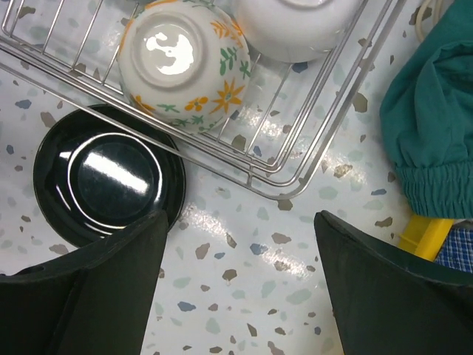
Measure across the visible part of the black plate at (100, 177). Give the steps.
Actual span ≈ 14.8 cm
Edges: (36, 157), (173, 223)
Span in pixels = √((173 - 36)² + (223 - 157)²) = 152 px
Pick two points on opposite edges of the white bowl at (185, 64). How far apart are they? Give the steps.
Actual span ≈ 10.5 cm
Edges: (122, 38), (247, 84)
Span in pixels = √((247 - 122)² + (84 - 38)²) = 133 px
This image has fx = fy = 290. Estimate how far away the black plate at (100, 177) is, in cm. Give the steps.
Distance = focal length × actual span / span in pixels = 290 × 14.8 / 152 = 28.2 cm
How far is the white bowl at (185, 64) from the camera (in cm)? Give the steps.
Distance = focal length × actual span / span in pixels = 290 × 10.5 / 133 = 22.9 cm
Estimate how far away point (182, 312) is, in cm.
32.0
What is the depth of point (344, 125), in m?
0.298
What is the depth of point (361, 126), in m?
0.298
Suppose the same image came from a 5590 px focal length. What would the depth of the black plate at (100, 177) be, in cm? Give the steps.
Distance = focal length × actual span / span in pixels = 5590 × 14.8 / 152 = 544.3 cm
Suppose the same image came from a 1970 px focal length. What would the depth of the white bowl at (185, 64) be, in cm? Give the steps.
Distance = focal length × actual span / span in pixels = 1970 × 10.5 / 133 = 155.5 cm
